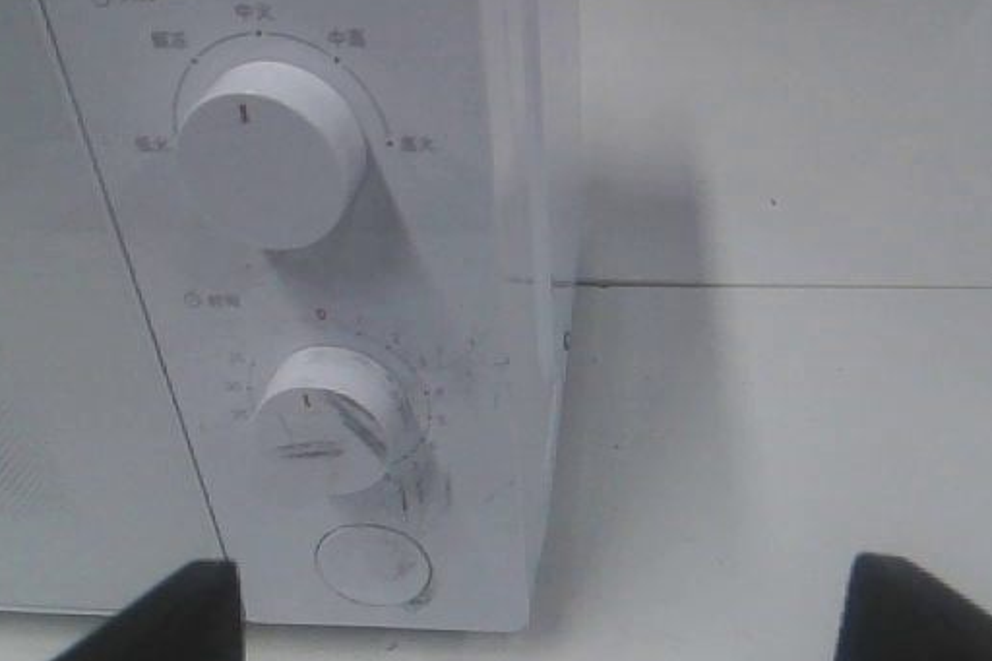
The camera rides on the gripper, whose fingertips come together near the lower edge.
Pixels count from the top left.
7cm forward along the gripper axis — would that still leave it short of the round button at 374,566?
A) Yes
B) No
A

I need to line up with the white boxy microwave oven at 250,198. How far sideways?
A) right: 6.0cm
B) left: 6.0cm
B

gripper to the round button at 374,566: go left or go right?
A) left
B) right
A

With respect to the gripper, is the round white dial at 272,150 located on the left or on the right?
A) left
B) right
A

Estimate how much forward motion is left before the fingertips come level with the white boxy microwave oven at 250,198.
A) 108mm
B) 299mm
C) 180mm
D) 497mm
A

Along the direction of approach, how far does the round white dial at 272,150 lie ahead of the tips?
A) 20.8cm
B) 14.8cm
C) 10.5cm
C

